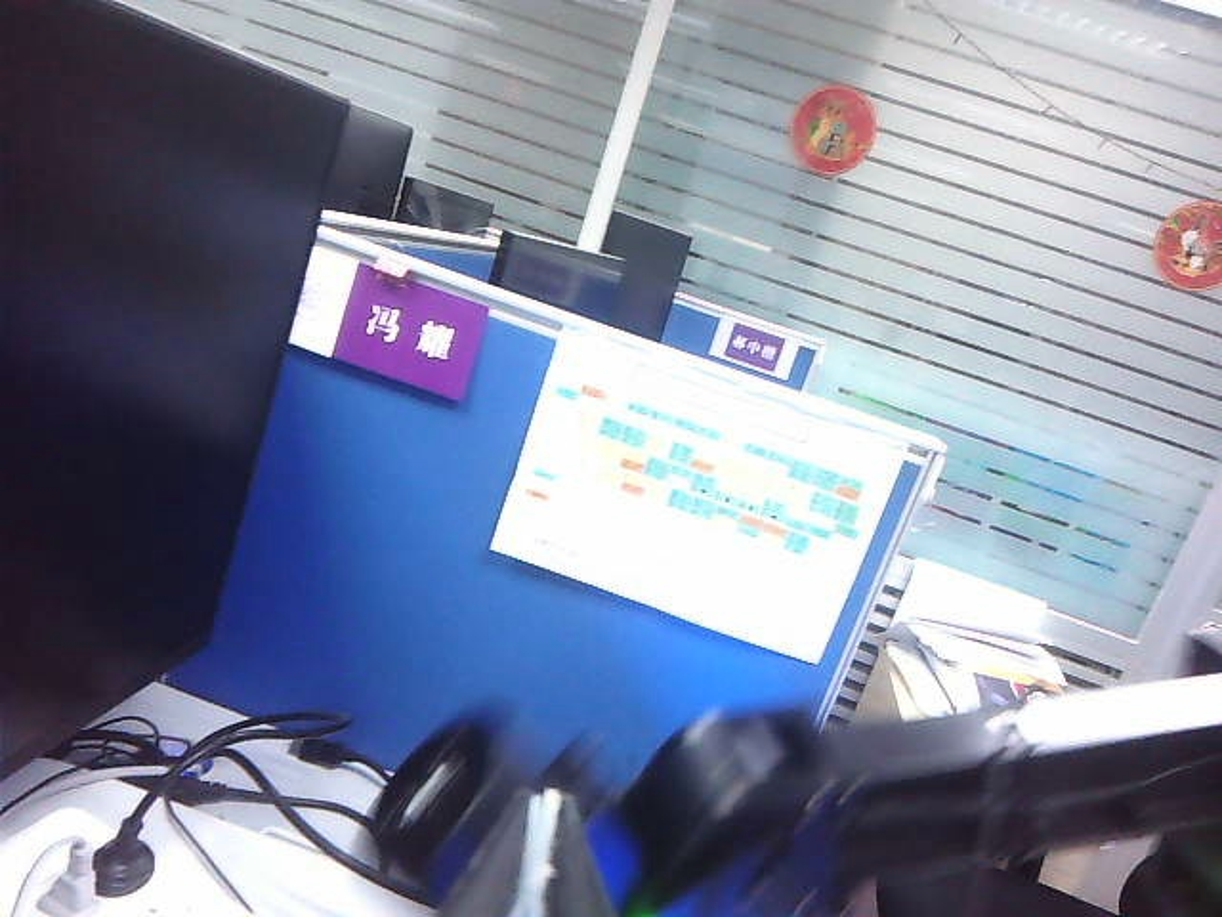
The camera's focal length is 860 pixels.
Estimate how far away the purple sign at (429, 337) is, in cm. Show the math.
Physical size ~ 10.7 cm
Opposite edges: (346, 309), (476, 354)
Size in the image = sqrt((476 - 346)**2 + (354 - 309)**2) = 138 px
Depth = focal length * physical size / size in the image = 860 * 10.7 / 138 = 66.7 cm
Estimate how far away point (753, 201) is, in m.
1.571
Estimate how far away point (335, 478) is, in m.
0.704
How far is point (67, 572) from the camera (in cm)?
40.7
